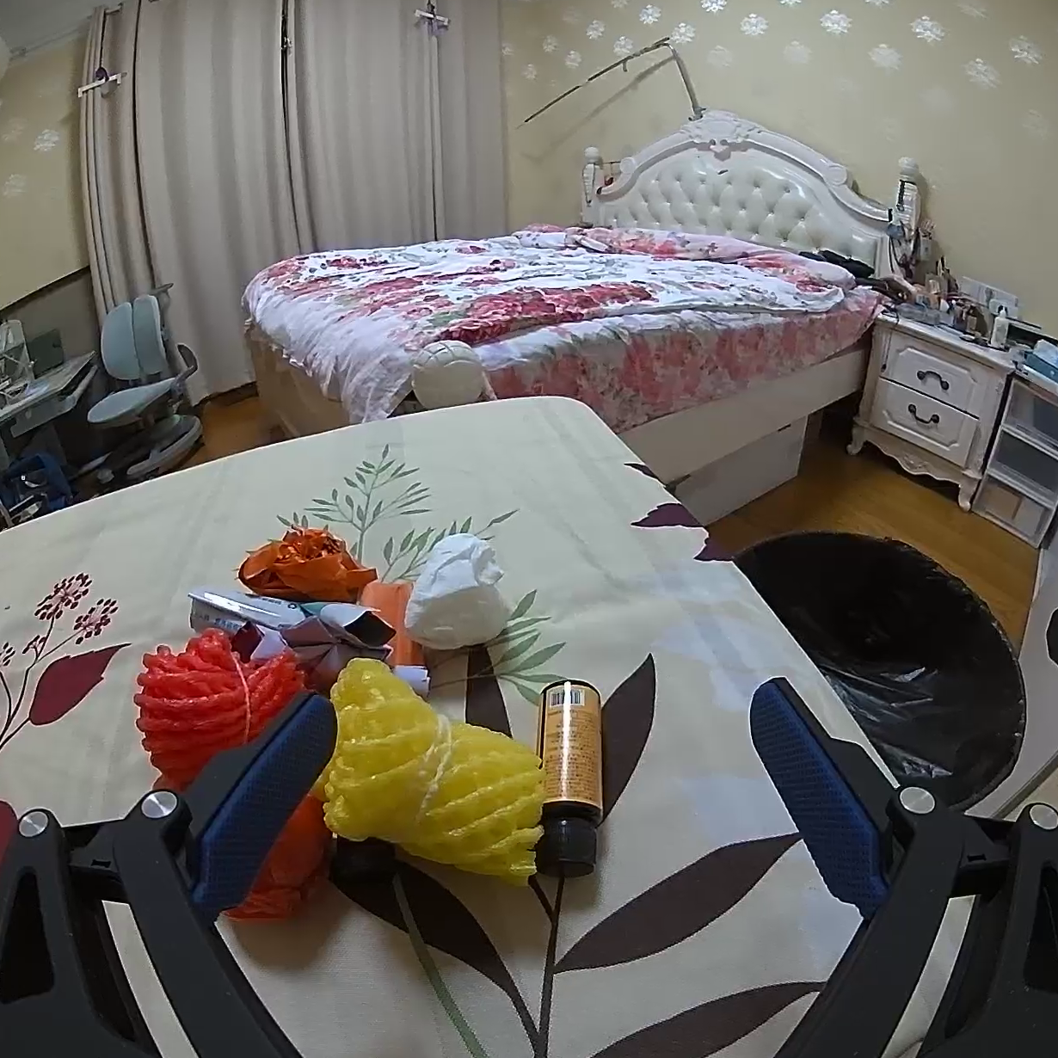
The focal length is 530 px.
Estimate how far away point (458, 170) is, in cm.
258.8
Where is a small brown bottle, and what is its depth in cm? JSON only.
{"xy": [571, 771], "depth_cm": 16.2}
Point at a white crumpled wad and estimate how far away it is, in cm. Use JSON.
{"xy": [459, 592], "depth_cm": 21.1}
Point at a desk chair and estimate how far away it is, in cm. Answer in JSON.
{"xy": [143, 379], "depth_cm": 186.5}
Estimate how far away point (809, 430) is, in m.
1.627
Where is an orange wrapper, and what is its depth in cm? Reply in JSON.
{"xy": [301, 561], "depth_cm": 23.7}
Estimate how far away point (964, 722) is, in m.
0.287
